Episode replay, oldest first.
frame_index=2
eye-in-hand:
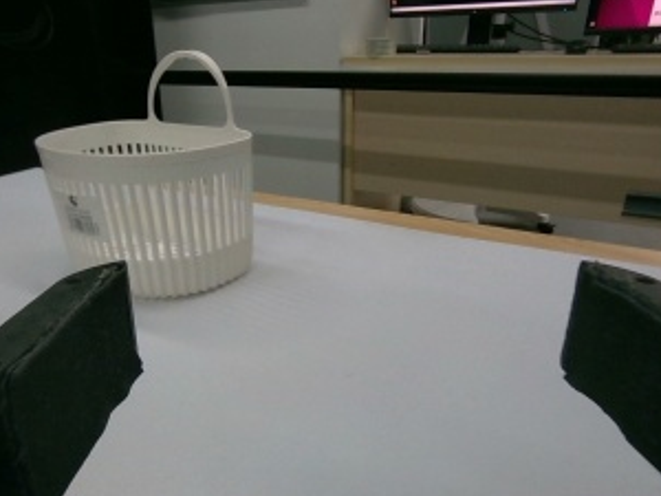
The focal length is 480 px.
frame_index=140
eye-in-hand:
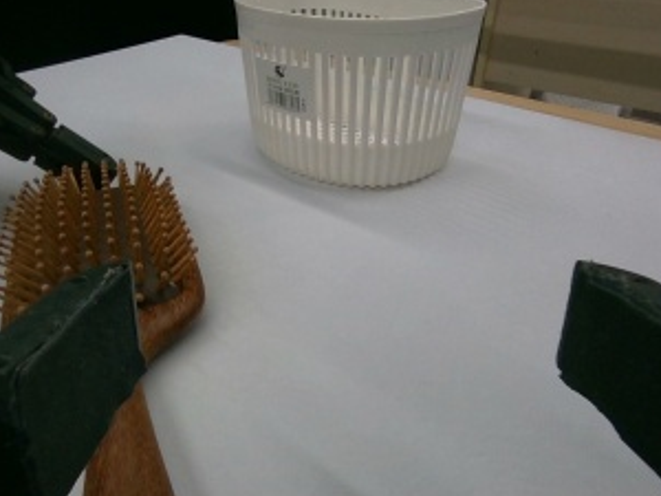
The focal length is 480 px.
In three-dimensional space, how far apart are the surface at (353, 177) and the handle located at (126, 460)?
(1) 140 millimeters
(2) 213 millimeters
(2)
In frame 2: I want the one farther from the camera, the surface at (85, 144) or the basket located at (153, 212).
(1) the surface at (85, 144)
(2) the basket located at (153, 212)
(1)
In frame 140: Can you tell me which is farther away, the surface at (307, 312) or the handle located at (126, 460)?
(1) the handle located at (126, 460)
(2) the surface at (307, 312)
(2)
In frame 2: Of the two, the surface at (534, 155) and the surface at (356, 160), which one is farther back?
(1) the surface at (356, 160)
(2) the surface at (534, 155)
(1)
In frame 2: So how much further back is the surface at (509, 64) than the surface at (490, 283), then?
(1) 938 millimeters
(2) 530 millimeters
(1)
